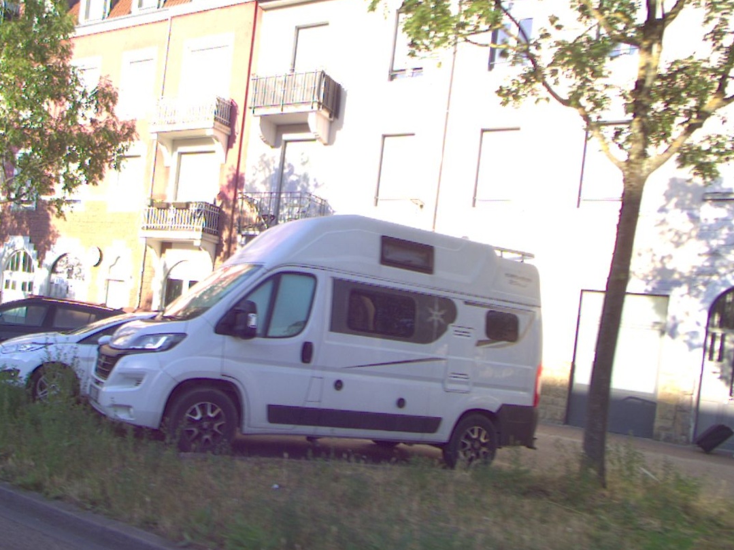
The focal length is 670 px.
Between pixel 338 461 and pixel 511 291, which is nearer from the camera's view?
pixel 338 461

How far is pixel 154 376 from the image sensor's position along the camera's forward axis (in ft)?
20.5

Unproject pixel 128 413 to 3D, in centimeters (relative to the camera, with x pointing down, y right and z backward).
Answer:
(130, -234, -627)

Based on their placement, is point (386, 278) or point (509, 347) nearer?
point (386, 278)

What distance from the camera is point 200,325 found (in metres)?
6.52

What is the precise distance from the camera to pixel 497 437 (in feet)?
27.8

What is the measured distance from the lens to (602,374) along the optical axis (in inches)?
295

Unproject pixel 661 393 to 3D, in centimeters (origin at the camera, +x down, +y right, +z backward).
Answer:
(247, 619, -1504)

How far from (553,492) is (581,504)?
31 centimetres

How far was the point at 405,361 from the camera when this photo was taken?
25.2 ft

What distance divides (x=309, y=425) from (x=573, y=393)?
10515 millimetres

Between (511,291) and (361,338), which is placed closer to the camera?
(361,338)

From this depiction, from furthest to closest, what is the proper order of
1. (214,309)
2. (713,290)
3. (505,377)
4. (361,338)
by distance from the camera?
(713,290) > (505,377) > (361,338) > (214,309)

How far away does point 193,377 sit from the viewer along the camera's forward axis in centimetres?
637

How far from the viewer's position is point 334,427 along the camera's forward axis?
7141mm

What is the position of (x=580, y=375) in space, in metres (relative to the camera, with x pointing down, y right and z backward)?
(2.25, 4.83, -16.01)

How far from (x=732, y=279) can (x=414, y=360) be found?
9975mm

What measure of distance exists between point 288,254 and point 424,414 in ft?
7.88

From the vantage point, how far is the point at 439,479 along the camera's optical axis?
6.86 m

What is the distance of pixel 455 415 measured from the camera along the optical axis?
800cm

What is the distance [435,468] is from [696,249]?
10.00 m

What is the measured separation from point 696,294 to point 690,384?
183 cm

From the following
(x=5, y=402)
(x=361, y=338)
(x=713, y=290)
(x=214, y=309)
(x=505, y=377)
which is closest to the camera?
(x=5, y=402)
